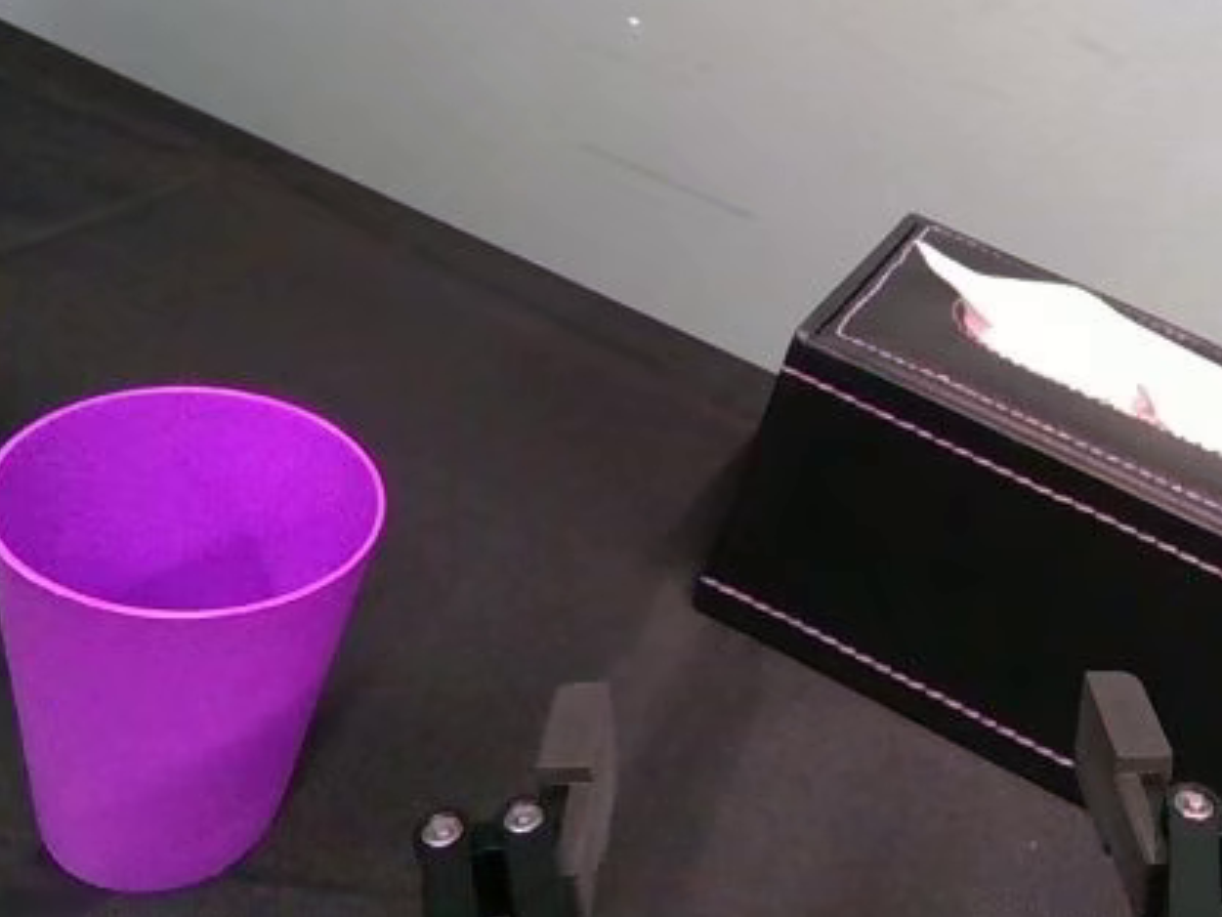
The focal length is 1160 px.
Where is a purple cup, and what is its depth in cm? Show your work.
Location: (180, 531)
Opposite edges: (159, 388), (246, 851)
Apparent size = √((246 − 159)² + (851 − 388)²) = 471 px
Physical size ≈ 9.3 cm
Distance from the camera = focal length × physical size / apparent size = 1160 × 9.3 / 471 = 22.9 cm
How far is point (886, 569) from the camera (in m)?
0.313
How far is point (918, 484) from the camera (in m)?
0.300
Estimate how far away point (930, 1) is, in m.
0.653
